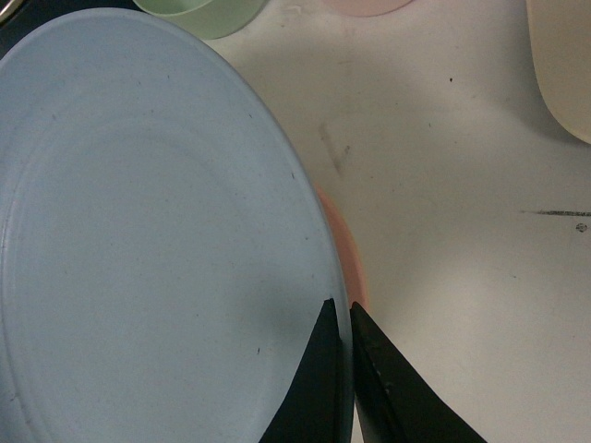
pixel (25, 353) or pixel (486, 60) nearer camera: Pixel (25, 353).
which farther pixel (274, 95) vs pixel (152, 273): Pixel (274, 95).
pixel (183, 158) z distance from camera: 13.5 cm.
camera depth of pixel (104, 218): 15.5 cm.
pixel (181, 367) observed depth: 13.6 cm.
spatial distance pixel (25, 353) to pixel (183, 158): 13.8 cm.
